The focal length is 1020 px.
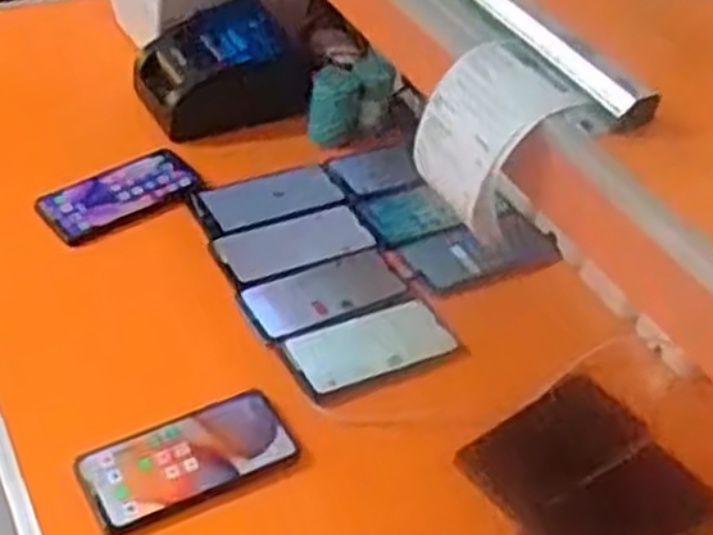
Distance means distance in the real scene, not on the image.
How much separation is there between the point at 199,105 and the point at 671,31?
0.578 meters

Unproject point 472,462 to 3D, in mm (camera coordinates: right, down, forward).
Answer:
(98, 165, 895)

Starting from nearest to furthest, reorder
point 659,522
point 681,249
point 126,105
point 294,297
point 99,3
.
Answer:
point 681,249 → point 659,522 → point 294,297 → point 99,3 → point 126,105

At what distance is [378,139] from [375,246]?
0.172 m

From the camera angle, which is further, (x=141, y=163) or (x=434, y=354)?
(x=141, y=163)

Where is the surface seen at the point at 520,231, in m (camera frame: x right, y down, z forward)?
(0.173, -0.039, 1.106)

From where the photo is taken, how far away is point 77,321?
1703mm

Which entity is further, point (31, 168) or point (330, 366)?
point (31, 168)

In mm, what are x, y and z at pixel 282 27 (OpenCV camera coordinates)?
(-87, -284, 1194)

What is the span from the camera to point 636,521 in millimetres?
883

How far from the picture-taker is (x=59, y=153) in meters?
1.528

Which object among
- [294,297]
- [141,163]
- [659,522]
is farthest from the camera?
[141,163]

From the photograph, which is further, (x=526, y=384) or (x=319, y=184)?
(x=319, y=184)

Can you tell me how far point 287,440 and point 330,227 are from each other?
285mm

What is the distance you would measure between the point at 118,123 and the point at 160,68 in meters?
0.407

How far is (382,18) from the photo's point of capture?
117.6 centimetres

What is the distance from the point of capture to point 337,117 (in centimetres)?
115.9

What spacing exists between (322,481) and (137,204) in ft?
1.149

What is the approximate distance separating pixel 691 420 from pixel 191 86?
631mm

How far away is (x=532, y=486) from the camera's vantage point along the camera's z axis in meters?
0.898

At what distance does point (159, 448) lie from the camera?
0.826 metres

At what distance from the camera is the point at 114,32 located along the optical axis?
139.7 cm

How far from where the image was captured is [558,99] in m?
0.679
